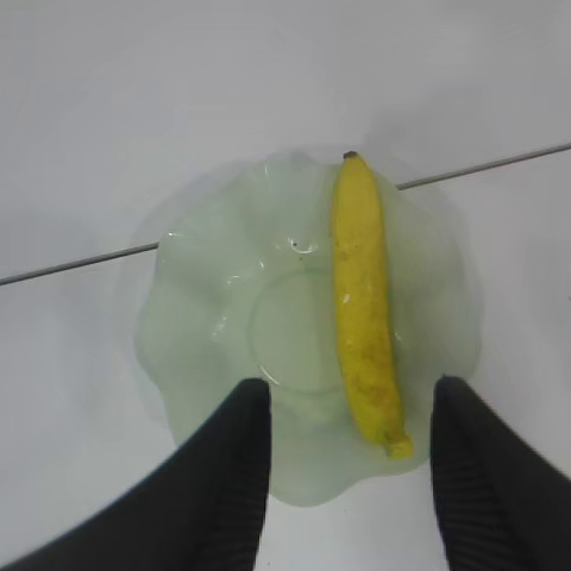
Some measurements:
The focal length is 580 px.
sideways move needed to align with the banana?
Right 13 millimeters.
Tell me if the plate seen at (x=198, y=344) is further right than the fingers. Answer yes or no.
No.
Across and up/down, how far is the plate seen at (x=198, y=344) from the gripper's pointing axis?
Left 100 millimeters, then down 118 millimeters.
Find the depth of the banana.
388 millimeters.
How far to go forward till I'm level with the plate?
247 millimeters.
